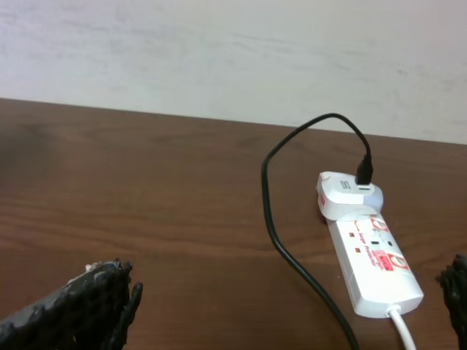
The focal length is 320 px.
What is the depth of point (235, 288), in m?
0.28
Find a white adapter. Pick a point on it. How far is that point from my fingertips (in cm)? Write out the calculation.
Where the fingertips would meet: at (280, 289), depth: about 9.5 cm
White adapter: at (386, 295), depth: about 26.7 cm
Ahead = object depth - fingertip depth = 26.7 - 9.5 = 17.2 cm
Right of the fingertips: about 9.0 cm
Down from the fingertips: about 6.9 cm
Total distance = sqrt(ahead^2 + right^2 + down^2) = sqrt(17.2^2 + 9.0^2 + 6.9^2) = 20.6 cm
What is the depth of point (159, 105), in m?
0.59
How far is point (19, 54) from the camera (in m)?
0.53
